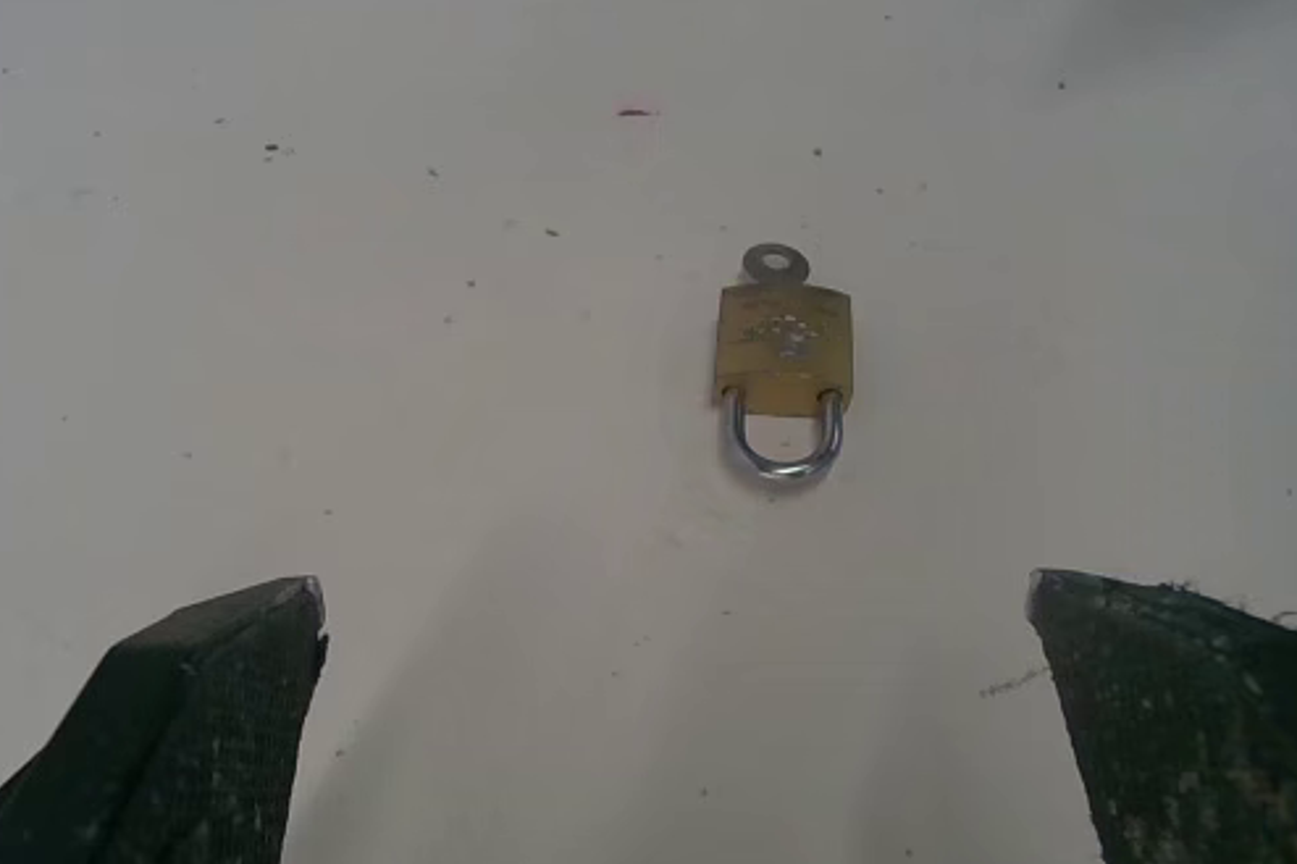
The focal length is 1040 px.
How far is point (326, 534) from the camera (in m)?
0.17
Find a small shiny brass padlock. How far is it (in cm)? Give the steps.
Pixel: (786, 332)
Opposite edges: (718, 362), (851, 362)
Apparent size = 851 - 718 = 133 px
True size ≈ 2.3 cm
Distance from the camera = focal length × true size / apparent size = 1040 × 2.3 / 133 = 18.0 cm
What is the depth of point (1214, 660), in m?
0.07
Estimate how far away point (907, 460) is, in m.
0.17
